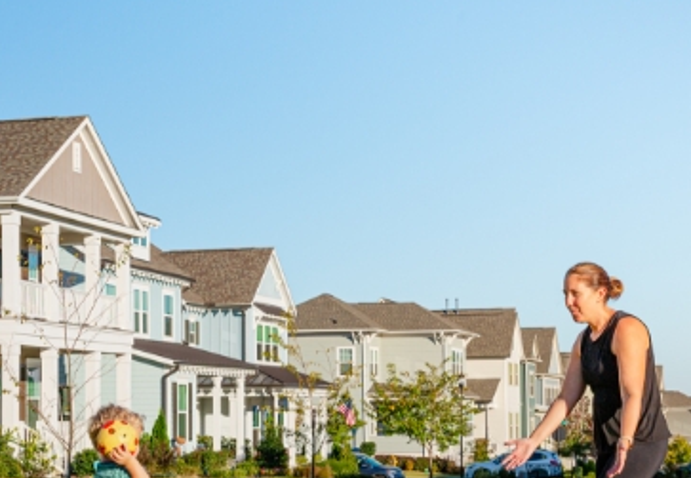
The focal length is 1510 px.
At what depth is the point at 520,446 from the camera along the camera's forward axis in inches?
343

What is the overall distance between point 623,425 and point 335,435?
149 ft

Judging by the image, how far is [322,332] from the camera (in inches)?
2842

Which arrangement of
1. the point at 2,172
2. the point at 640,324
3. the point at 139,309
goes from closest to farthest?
the point at 640,324, the point at 2,172, the point at 139,309

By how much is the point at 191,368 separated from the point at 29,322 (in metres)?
12.5

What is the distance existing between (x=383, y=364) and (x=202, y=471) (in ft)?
115

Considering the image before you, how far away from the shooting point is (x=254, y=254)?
2385 inches

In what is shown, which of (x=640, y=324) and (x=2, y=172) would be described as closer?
(x=640, y=324)

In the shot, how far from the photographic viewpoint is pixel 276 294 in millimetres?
62384

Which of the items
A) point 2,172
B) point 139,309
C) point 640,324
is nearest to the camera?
point 640,324

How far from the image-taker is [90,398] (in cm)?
4150

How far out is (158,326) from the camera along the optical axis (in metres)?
51.9

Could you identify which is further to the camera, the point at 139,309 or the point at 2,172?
the point at 139,309

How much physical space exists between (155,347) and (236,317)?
1032cm

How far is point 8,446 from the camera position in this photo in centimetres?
3506

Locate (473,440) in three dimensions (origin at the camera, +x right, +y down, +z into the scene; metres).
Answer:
(6.58, 10.43, 78.21)

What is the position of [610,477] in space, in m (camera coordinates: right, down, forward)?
(1.45, 1.30, 8.29)

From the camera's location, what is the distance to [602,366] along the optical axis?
27.7 feet

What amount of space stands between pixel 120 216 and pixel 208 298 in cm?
1649

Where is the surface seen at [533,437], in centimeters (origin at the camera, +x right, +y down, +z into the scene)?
(101, 106, 810)

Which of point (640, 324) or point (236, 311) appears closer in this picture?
point (640, 324)

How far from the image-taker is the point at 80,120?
128 feet

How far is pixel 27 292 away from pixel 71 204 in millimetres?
3069
